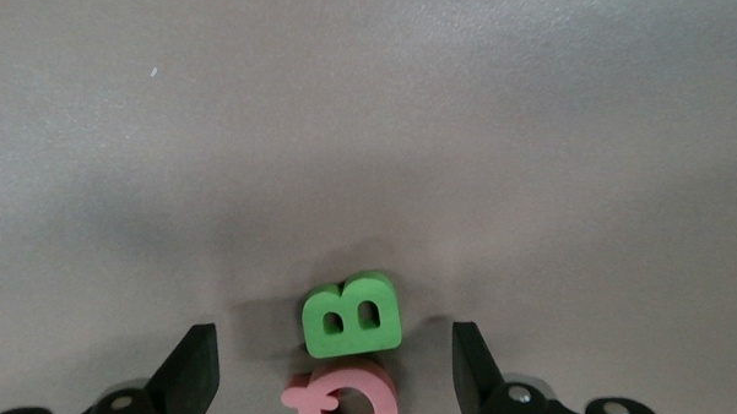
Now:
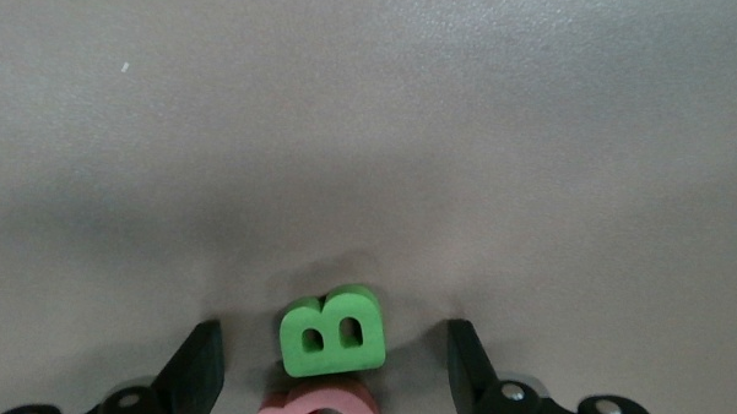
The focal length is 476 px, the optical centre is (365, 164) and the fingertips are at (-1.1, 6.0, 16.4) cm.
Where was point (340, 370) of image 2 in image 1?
[359, 351]
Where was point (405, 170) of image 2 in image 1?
[416, 162]
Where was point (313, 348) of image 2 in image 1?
[333, 330]
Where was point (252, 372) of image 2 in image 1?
[276, 355]
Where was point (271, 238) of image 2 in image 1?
[292, 228]
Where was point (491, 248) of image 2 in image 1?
[499, 233]
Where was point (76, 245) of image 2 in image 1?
[107, 239]
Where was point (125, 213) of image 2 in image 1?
[155, 208]
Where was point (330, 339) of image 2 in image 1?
[349, 322]
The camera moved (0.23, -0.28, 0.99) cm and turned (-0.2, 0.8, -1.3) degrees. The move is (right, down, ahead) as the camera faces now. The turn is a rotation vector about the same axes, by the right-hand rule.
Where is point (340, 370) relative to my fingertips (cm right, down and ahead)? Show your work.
Same point in image 1: (359, 351)
Lens distortion: small
Without the rotation = (359, 351) rotated by (0.2, -0.8, 1.3) degrees = (348, 349)
Disparity in y = 349 - 370 = -21 px
Pixels from centre = 349 - 164 = 185 px
Depth = (focal length * move down - pixels from centre * move ahead) / disparity = (476 * (-0.28) - 185 * 0.99) / (-21) = (-133.28 - 183.15) / (-21) = -316.43 / (-21) = 15.1 cm
Right of the camera = (x - centre x) * depth / focal length = (340 - 365) * 15.1 / 476 = -0.8 cm
Down from the camera = (y - centre y) * depth / focal length = (370 - 164) * 15.1 / 476 = 6.5 cm
Offset = (right, down, depth) - fingertips = (-0.8, 6.5, 15.1) - (-1.1, 6.0, 16.4) = (0.3, 0.5, -1.3) cm
Between the fingers? yes
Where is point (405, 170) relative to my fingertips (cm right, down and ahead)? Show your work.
Same point in image 1: (416, 162)
Lens distortion: small
Without the rotation = (416, 162) rotated by (0.2, -0.8, 1.3) degrees = (409, 161)
Disparity in y = 161 - 170 = -9 px, too small to triangulate
Estimated depth ~ 14.4 cm
Right of the camera = (x - centre x) * depth / focal length = (405 - 365) * 14.4 / 476 = 1.2 cm
Down from the camera = (y - centre y) * depth / focal length = (170 - 164) * 14.4 / 476 = 0.2 cm
Offset = (right, down, depth) - fingertips = (1.2, 0.2, 14.4) - (-1.1, 6.0, 16.4) = (2.3, -5.8, -2.0) cm
Between the fingers? no
